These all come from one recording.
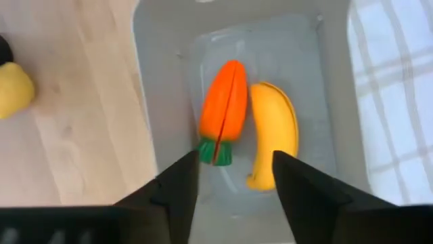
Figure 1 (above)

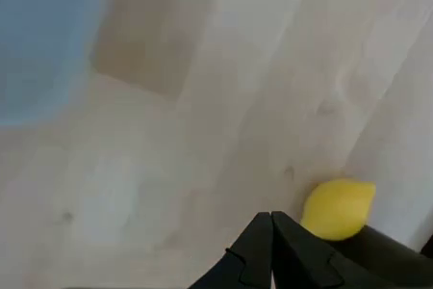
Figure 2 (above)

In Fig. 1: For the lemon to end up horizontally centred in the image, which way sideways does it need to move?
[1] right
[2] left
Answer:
1
